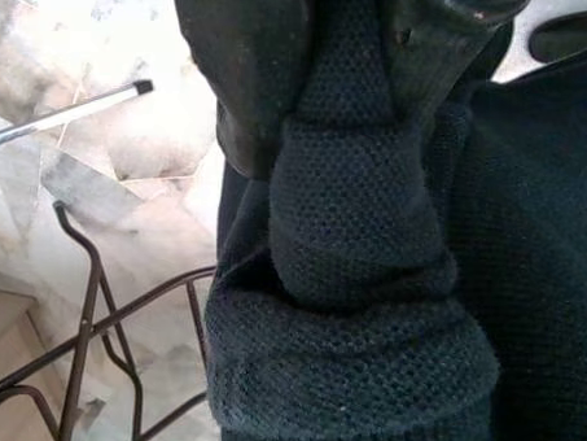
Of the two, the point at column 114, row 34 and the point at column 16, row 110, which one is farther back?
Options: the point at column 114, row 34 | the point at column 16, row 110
the point at column 16, row 110

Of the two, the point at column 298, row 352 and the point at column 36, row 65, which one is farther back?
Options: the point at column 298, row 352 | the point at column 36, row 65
the point at column 36, row 65

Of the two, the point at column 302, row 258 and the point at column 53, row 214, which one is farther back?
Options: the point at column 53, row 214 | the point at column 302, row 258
the point at column 53, row 214

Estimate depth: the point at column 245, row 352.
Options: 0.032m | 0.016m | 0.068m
0.068m

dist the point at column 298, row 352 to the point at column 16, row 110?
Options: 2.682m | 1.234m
1.234m

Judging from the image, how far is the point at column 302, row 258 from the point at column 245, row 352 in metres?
0.015m

